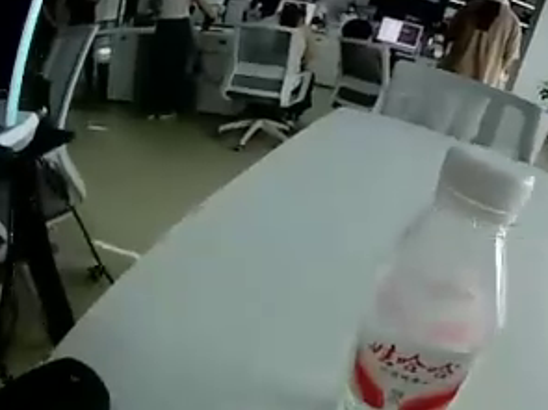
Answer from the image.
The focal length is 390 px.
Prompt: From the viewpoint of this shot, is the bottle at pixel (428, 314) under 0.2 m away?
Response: yes

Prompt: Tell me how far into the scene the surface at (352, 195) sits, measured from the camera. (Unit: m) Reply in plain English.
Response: About 0.489 m from the camera.

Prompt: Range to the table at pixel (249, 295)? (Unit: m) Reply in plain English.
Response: Around 0.305 m.

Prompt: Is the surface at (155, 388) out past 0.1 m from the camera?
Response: yes

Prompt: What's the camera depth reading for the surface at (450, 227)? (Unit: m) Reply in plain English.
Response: 0.121 m from the camera.

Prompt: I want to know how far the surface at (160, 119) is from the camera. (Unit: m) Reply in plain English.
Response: Roughly 3.372 m from the viewpoint.

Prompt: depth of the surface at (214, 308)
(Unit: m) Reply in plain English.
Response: The depth is 0.288 m.

